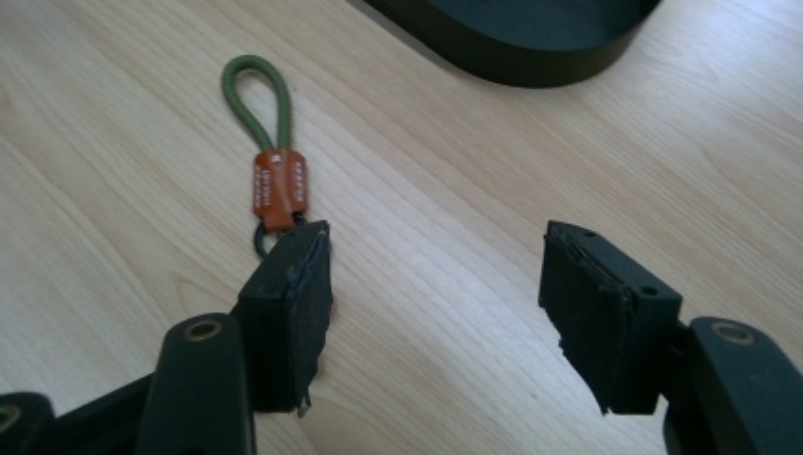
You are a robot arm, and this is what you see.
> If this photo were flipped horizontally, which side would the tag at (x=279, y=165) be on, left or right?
right
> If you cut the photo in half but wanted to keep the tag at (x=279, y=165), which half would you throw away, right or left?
right
